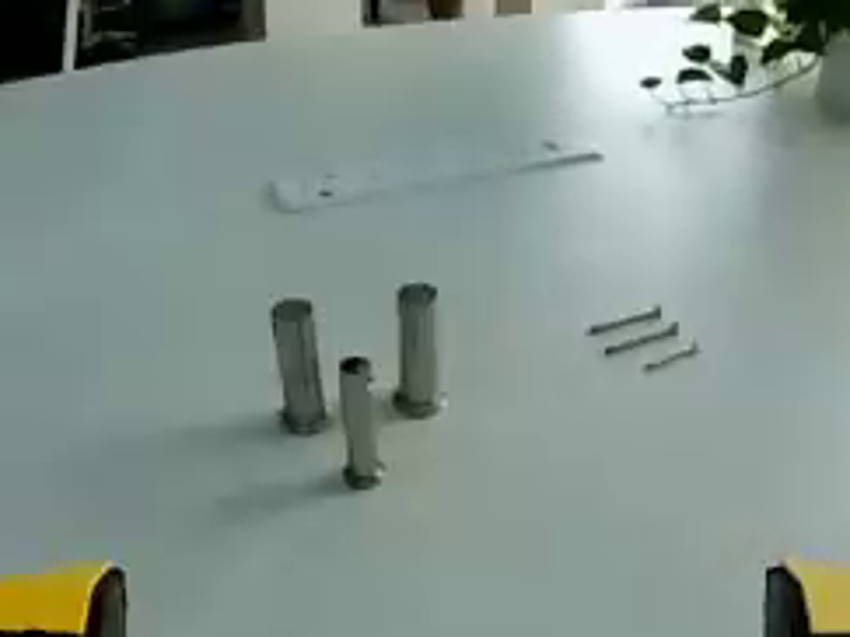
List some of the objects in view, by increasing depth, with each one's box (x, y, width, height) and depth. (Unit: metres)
1. metal cylinder: [339, 357, 42, 133]; 0.337 m
2. metal cylinder: [395, 284, 49, 136]; 0.374 m

